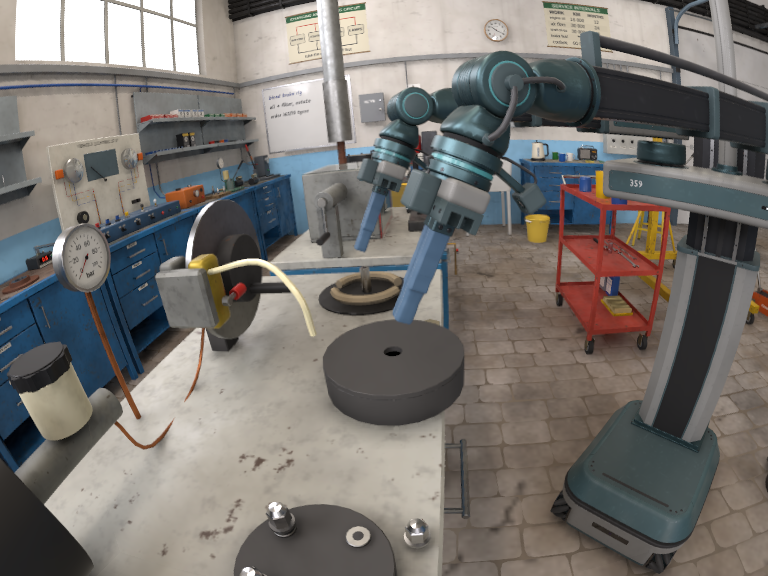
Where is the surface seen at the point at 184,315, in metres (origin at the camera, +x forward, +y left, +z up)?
(0.528, 0.297, -0.041)

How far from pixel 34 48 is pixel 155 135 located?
1.481 metres

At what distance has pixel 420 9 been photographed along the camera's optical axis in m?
3.922

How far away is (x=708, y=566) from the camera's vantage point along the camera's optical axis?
719mm

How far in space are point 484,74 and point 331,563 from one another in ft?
1.464

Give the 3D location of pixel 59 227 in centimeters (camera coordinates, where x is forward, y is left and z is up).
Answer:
(204.1, 226.3, 42.2)

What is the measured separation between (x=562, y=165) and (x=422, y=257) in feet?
14.016

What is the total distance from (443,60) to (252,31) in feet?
8.389

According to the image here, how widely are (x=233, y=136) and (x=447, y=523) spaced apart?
15.659 feet

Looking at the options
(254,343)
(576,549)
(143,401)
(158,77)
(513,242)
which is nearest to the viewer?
(143,401)

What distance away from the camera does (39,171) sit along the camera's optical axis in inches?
71.37

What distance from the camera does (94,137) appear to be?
2294 mm

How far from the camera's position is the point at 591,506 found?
94.1 cm

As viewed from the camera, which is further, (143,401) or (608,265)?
(608,265)

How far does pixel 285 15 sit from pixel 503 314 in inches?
178.43

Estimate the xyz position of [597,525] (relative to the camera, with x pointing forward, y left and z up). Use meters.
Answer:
(0.920, -0.657, -0.730)

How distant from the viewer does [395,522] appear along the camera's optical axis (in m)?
0.350

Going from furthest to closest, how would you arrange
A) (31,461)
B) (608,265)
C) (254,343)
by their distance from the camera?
(608,265) → (254,343) → (31,461)

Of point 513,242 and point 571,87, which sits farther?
point 513,242

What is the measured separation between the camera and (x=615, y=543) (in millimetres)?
872

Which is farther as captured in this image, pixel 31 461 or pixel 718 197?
pixel 718 197

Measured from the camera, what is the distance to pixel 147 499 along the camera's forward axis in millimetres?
370

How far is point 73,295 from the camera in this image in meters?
1.652
